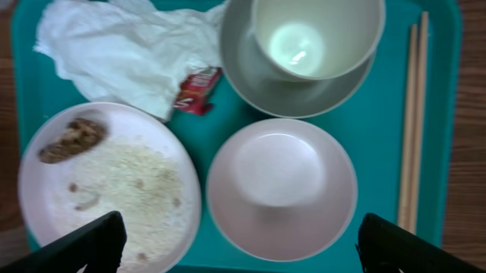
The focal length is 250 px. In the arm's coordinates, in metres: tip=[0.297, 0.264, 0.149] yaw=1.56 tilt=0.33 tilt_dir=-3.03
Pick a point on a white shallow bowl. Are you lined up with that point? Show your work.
White shallow bowl: pixel (282, 186)
Going straight down, the gripper lands at: (247, 155)
Error right in the image ≈ 0.034 m
Error up in the image ≈ -0.032 m
Image right, in the arm's axes = (cos(yaw), sin(yaw)) = (cos(1.56), sin(1.56)) = (0.011, 1.000)
Image up, in the arm's axes = (-sin(yaw), cos(yaw)) = (-1.000, 0.011)
Move = error right × image right + error up × image up = 0.034 × (0.011, 1.000) + (-0.032) × (-1.000, 0.011) = (0.032, 0.034) m
New position = tip + move = (0.297, 0.264) + (0.032, 0.034) = (0.329, 0.298) m
Distance to move = √(0.032² + 0.034²) = 0.047 m
Lined up (within 0.02 m)? 0.047 ≥ 0.02, so no
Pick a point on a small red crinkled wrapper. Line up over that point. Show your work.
Small red crinkled wrapper: pixel (196, 87)
Going straight down, the gripper lands at: (247, 155)
Error right in the image ≈ -0.049 m
Error up in the image ≈ 0.064 m
Image right, in the arm's axes = (cos(yaw), sin(yaw)) = (cos(1.56), sin(1.56)) = (0.011, 1.000)
Image up, in the arm's axes = (-sin(yaw), cos(yaw)) = (-1.000, 0.011)
Move = error right × image right + error up × image up = -0.049 × (0.011, 1.000) + 0.064 × (-1.000, 0.011) = (-0.065, -0.048) m
New position = tip + move = (0.297, 0.264) + (-0.065, -0.048) = (0.232, 0.216) m
Distance to move = √((-0.065)² + (-0.048)²) = 0.081 m
Lined up to begin with (within 0.02 m)? 0.081 ≥ 0.02, so no
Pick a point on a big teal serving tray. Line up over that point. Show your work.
Big teal serving tray: pixel (365, 122)
Going straight down, the gripper lands at: (247, 155)
Error right in the image ≈ 0.113 m
Error up in the image ≈ 0.033 m
Image right, in the arm's axes = (cos(yaw), sin(yaw)) = (cos(1.56), sin(1.56)) = (0.011, 1.000)
Image up, in the arm's axes = (-sin(yaw), cos(yaw)) = (-1.000, 0.011)
Move = error right × image right + error up × image up = 0.113 × (0.011, 1.000) + 0.033 × (-1.000, 0.011) = (-0.032, 0.113) m
New position = tip + move = (0.297, 0.264) + (-0.032, 0.113) = (0.265, 0.377) m
Distance to move = √((-0.032)² + 0.113²) = 0.117 m
Lined up to begin with (within 0.02 m)? 0.117 ≥ 0.02, so no
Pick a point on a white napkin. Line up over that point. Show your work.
White napkin: pixel (127, 48)
Going straight down, the gripper lands at: (247, 155)
Error right in the image ≈ -0.098 m
Error up in the image ≈ 0.093 m
Image right, in the arm's axes = (cos(yaw), sin(yaw)) = (cos(1.56), sin(1.56)) = (0.011, 1.000)
Image up, in the arm's axes = (-sin(yaw), cos(yaw)) = (-1.000, 0.011)
Move = error right × image right + error up × image up = -0.098 × (0.011, 1.000) + 0.093 × (-1.000, 0.011) = (-0.094, -0.097) m
New position = tip + move = (0.297, 0.264) + (-0.094, -0.097) = (0.203, 0.167) m
Distance to move = √((-0.094)² + (-0.097)²) = 0.135 m
Lined up to begin with (within 0.02 m)? 0.135 ≥ 0.02, so no
